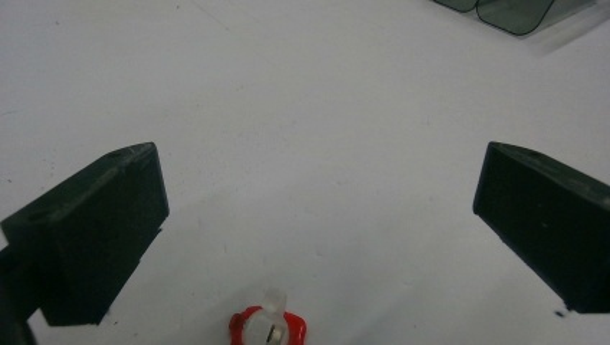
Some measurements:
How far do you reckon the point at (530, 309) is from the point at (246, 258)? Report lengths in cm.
roughly 11.3 centimetres

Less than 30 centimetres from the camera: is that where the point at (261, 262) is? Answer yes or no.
yes

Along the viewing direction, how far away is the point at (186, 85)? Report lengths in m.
roughly 0.203 metres

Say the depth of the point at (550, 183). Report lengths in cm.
roughly 6.3 centimetres

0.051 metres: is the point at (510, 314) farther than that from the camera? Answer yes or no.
yes

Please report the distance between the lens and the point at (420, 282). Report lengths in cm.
roughly 12.5 centimetres

